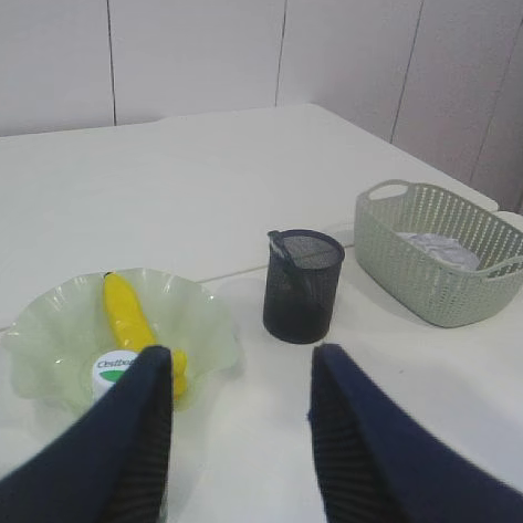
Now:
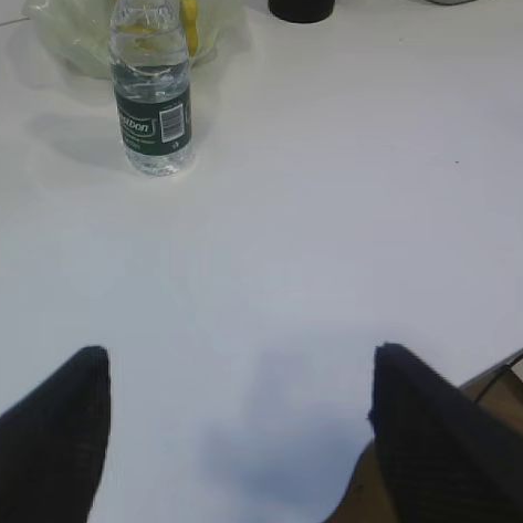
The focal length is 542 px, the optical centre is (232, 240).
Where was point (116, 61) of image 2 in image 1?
hidden
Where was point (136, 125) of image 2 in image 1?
out of view
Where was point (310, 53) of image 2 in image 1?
[308, 384]
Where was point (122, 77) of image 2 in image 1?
hidden
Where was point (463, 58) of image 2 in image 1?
[474, 398]
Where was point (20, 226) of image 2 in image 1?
out of view
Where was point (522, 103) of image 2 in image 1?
out of view
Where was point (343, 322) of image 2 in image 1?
out of view
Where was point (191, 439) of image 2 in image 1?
out of view
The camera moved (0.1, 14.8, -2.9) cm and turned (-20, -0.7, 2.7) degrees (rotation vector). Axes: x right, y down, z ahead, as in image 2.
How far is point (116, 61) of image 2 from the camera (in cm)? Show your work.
Same point in image 1: hidden, so can't triangulate
Estimated depth: about 38.0 cm
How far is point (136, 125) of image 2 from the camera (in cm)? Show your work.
Same point in image 1: out of view, so can't triangulate
Estimated depth: about 41.5 cm
